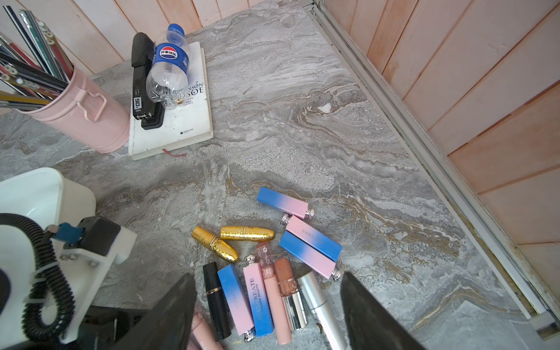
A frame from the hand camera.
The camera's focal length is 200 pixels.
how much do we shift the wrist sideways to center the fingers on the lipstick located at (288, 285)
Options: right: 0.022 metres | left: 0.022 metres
right: 0.022 metres
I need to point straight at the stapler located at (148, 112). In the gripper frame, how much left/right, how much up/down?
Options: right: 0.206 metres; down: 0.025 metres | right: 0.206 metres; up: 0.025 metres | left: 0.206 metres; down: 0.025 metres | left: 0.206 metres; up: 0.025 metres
left: 0.206 metres; up: 0.025 metres
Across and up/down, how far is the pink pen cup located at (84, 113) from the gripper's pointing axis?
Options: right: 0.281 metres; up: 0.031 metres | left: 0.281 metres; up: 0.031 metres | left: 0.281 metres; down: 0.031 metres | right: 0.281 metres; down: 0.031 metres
left: 0.281 metres; up: 0.031 metres
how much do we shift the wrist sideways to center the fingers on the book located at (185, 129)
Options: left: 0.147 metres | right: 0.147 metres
left: 0.147 metres
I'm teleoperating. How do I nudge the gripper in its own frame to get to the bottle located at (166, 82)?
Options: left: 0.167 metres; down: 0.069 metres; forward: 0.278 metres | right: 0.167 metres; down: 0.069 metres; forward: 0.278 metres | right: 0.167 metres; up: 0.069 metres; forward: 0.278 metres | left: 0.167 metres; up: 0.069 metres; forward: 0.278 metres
left: 0.167 metres; up: 0.069 metres; forward: 0.278 metres
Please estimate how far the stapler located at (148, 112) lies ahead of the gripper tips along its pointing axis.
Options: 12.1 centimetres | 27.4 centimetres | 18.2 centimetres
27.4 centimetres
